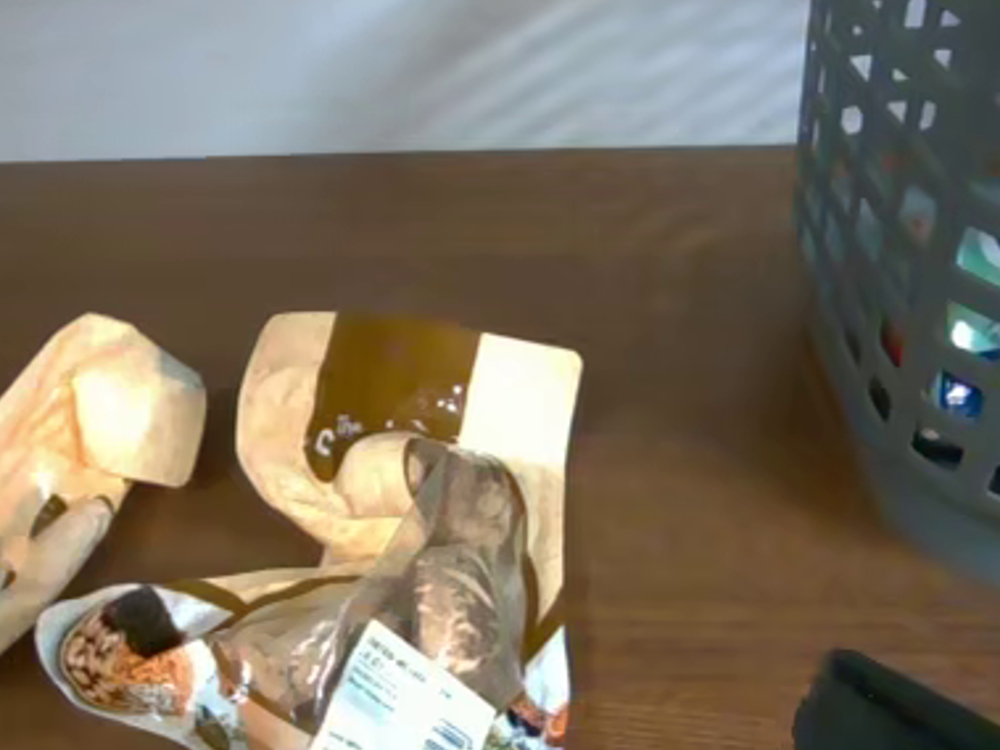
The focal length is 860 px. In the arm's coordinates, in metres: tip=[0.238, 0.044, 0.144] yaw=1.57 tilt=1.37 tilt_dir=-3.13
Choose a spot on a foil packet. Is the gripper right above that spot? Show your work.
Foil packet: pixel (14, 476)
Going straight down, the gripper lands: below the image
Error right in the image ~ -0.145 m
Error up in the image ~ 0.181 m
Image right, in the arm's axes = (cos(yaw), sin(yaw)) = (cos(1.57), sin(1.57)) = (0.001, 1.000)
Image up, in the arm's axes = (-sin(yaw), cos(yaw)) = (-1.000, 0.001)
Move = error right * image right + error up * image up = -0.145 * (0.001, 1.000) + 0.181 * (-1.000, 0.001) = (-0.181, -0.145) m
Goal = tip + move = (0.238, 0.044) + (-0.181, -0.145) = (0.057, -0.101) m
Length of the move = sqrt((-0.181)**2 + (-0.145)**2) = 0.232 m
Lined up (within 0.02 m)? 0.232 >= 0.02, so no
